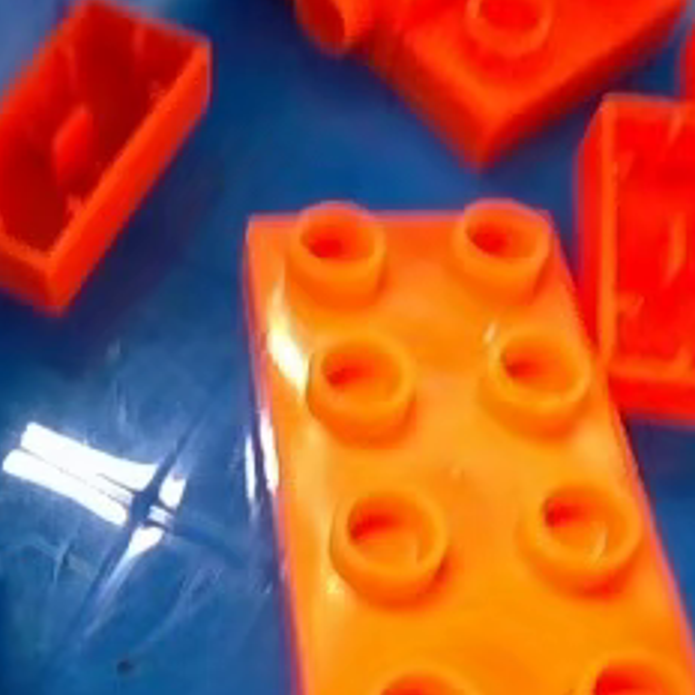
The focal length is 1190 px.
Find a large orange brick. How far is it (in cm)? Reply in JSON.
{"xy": [498, 537], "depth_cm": 10.3}
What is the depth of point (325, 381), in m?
0.108
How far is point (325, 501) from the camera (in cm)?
10.5
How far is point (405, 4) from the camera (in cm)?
13.7
